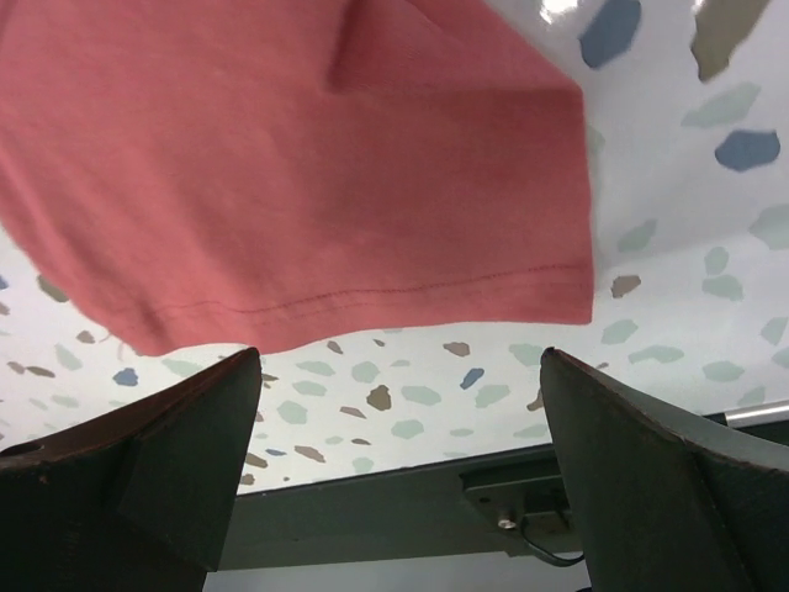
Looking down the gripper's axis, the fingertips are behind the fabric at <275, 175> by 45 mm.
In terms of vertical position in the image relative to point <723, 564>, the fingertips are further up.
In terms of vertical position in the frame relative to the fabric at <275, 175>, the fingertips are further down.
